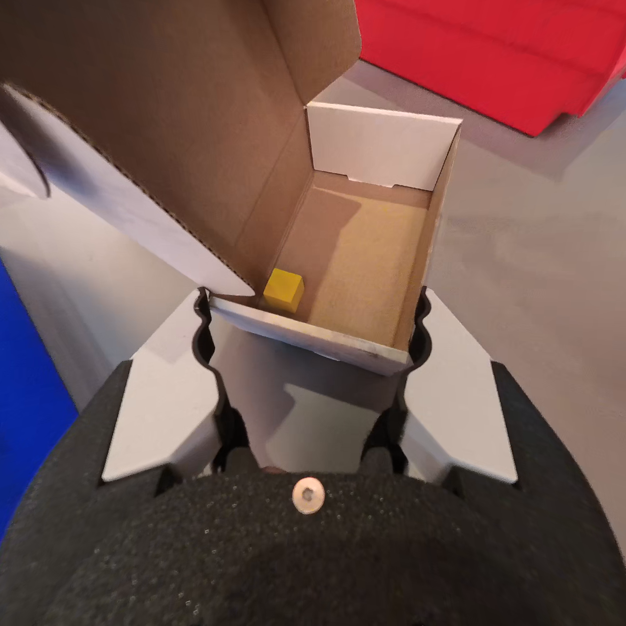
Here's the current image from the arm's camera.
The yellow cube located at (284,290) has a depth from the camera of 0.17m.
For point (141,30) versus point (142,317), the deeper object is point (142,317).
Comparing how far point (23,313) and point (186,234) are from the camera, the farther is point (23,313).
